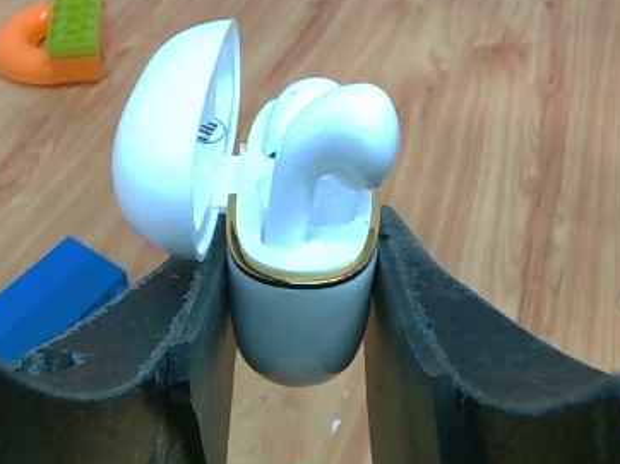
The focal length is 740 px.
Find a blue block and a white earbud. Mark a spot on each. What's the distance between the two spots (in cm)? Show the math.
Blue block: pixel (74, 279), depth ≈ 34.0 cm
White earbud: pixel (338, 134), depth ≈ 9.7 cm
Gap in the image plane ≈ 13.2 cm
Depth gap = 34.0 - 9.7 = 24.3 cm
Total distance = √(gap in the image plane² + depth gap²) = √(13.2² + 24.3²) = 27.7 cm
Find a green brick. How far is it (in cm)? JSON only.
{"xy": [74, 26], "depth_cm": 50.0}
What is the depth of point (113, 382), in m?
0.066
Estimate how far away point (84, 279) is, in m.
0.340
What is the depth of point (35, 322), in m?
0.322
